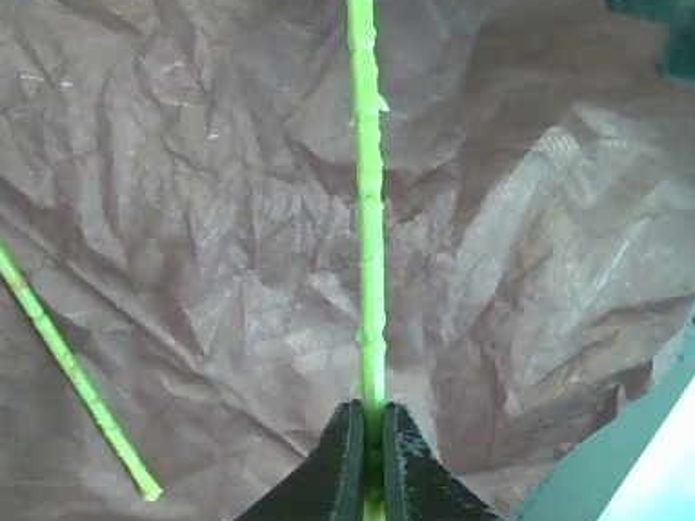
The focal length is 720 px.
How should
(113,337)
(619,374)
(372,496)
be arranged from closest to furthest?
1. (372,496)
2. (113,337)
3. (619,374)

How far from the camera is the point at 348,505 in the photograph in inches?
3.61

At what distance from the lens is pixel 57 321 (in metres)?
0.25

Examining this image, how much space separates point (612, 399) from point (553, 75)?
0.539ft

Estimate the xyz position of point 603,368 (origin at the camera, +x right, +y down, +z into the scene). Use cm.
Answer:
(13.1, 5.5, 35.6)

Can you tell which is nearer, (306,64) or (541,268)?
(306,64)

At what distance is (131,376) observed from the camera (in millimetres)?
271

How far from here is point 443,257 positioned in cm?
31.7

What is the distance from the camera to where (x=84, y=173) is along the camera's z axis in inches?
9.75

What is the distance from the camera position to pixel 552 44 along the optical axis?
0.32 m

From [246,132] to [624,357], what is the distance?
0.726 feet

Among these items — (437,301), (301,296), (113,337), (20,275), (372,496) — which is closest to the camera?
(372,496)

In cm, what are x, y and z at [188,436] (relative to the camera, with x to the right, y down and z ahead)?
(-6.4, 7.1, 28.7)

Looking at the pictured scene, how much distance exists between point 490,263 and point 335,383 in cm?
8.9

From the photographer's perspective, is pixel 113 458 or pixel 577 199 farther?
pixel 577 199

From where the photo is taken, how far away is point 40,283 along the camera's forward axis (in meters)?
0.25

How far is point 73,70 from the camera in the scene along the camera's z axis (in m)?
0.24

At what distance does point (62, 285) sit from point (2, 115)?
57 millimetres

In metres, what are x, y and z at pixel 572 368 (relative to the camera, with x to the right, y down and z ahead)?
(0.114, 0.055, 0.352)

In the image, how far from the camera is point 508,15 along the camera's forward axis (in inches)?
12.33

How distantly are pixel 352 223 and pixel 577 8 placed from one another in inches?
5.58

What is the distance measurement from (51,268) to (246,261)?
2.74 inches
